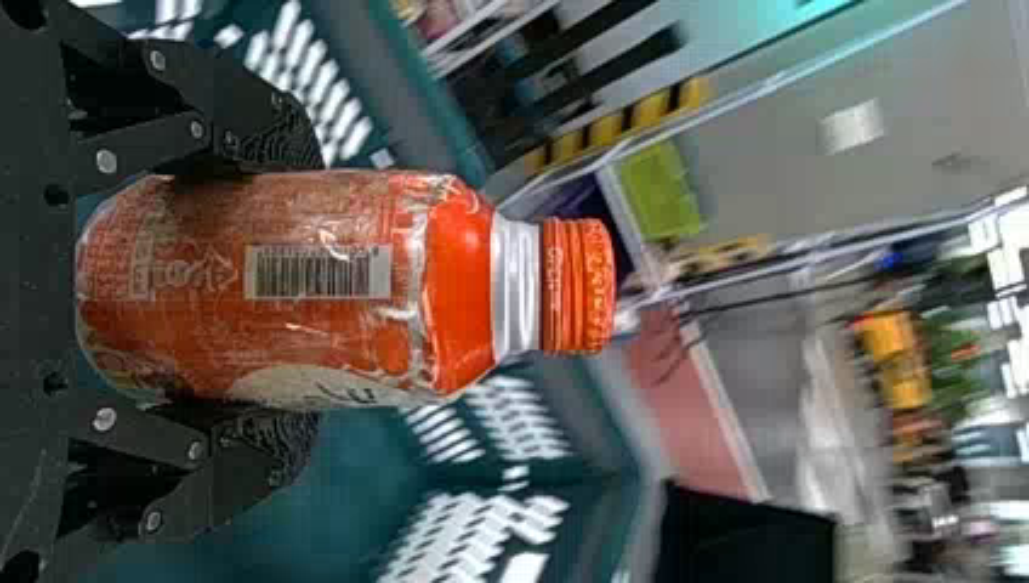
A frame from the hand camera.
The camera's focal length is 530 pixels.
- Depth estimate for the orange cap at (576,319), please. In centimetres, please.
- 14.4 cm
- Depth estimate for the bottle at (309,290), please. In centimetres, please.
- 12.9 cm
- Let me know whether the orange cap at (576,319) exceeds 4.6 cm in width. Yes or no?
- No
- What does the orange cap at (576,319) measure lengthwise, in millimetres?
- 37 mm
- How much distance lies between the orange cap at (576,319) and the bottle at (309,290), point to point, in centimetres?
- 7.0 cm
